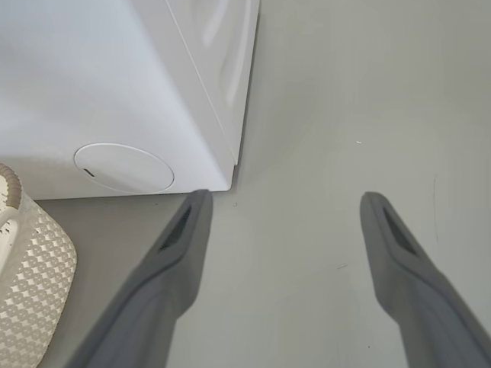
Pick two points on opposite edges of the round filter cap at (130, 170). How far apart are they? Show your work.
Physical size ≈ 10.4 cm
Endpoints: (77, 150), (169, 186)
Size in pixels = √((169 - 77)² + (186 - 150)²) = 99 px
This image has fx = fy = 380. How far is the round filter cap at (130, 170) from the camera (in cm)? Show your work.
Depth = focal length × physical size / size in pixels = 380 × 10.4 / 99 = 39.9 cm
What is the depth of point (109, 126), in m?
0.35
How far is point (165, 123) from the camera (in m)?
0.34
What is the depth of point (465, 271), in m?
0.36
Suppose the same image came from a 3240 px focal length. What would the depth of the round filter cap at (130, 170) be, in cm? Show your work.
Depth = focal length × physical size / size in pixels = 3240 × 10.4 / 99 = 340.4 cm
